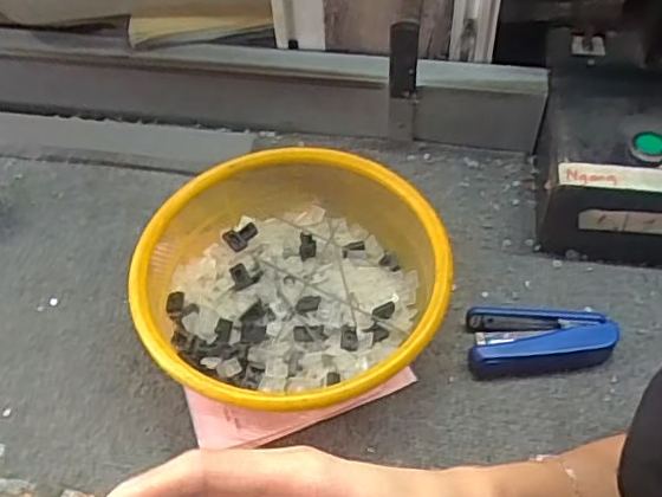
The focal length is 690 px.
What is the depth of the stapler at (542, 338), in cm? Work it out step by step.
Opposite edges: (466, 330), (620, 330)
Actual size ≈ 12.0 cm
Size in the image = 620 - 466 = 154 px
Distance from the camera = focal length · actual size / size in the image = 690 · 12.0 / 154 = 53.8 cm
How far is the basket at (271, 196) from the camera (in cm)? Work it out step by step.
Opposite edges: (127, 278), (454, 278)
Actual size ≈ 25.7 cm
Size in the image = 454 - 127 = 327 px
Distance from the camera = focal length · actual size / size in the image = 690 · 25.7 / 327 = 54.2 cm
